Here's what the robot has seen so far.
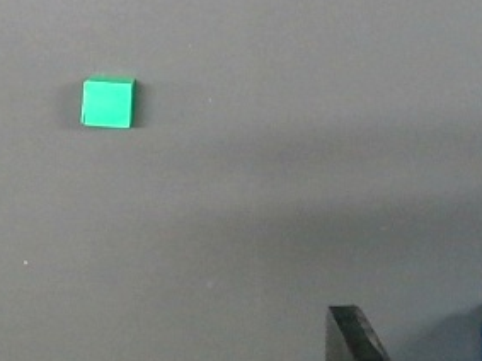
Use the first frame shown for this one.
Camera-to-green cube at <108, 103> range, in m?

around 0.521m

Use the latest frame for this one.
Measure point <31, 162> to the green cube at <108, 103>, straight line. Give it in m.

around 0.085m

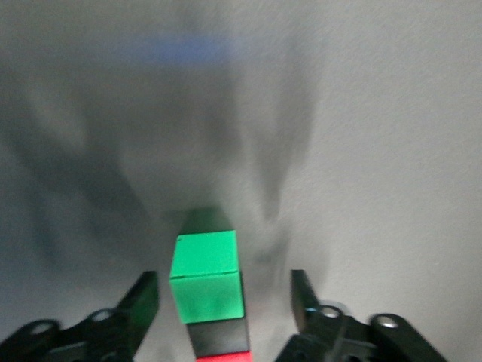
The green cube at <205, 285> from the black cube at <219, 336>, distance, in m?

around 0.040m

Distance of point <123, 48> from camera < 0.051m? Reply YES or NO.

NO

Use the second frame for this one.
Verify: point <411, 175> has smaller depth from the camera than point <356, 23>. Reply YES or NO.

NO

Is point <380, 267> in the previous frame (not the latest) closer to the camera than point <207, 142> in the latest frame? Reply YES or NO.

NO

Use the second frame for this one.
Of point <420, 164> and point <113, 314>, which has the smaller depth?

point <113, 314>

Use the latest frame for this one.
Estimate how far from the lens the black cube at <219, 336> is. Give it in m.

around 0.159m

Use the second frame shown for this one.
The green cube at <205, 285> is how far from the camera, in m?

around 0.140m

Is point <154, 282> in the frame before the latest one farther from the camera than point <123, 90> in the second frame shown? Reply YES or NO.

YES

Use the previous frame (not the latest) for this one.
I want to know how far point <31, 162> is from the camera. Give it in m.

around 0.540m

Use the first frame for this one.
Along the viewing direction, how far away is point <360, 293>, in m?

around 0.597m

